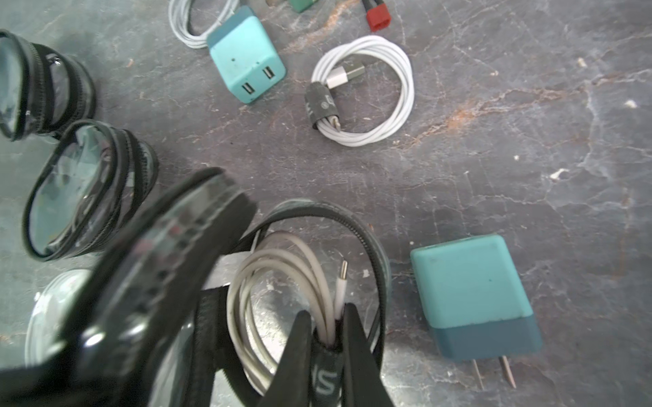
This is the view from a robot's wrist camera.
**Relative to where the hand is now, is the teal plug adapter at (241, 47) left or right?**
Left.

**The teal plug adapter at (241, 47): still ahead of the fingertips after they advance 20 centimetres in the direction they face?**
No.

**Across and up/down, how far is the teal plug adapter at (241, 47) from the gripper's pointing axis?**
Left 5.5 centimetres, then up 10.4 centimetres.

